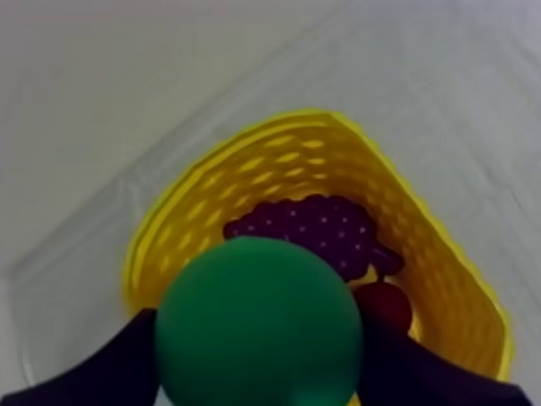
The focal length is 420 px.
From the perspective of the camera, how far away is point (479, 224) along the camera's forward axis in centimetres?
31.5

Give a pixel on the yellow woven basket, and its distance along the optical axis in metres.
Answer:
(315, 135), 0.281 metres

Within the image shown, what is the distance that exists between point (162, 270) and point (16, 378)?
31.2cm

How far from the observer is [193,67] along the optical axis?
367 millimetres

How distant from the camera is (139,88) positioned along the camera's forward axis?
1.163ft

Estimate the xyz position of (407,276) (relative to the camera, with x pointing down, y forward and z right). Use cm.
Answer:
(5.5, 29.9, 10.3)

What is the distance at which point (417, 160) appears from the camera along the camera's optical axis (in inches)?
13.55

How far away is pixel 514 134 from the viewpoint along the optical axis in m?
0.316

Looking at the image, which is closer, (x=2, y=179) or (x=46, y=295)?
(x=2, y=179)

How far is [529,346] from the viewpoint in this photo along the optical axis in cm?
27.9

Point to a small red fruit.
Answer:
[387, 305]

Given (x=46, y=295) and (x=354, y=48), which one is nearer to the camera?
(x=354, y=48)

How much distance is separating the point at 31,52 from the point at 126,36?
7.7cm

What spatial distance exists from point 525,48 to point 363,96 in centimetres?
17.1

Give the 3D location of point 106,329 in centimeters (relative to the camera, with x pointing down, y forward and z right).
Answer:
(14.2, 42.4, -18.1)

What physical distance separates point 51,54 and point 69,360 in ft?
1.154

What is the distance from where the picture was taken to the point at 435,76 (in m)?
0.351

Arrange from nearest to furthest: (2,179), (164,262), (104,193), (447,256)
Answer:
(447,256), (164,262), (2,179), (104,193)

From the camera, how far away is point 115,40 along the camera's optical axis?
11.74 inches
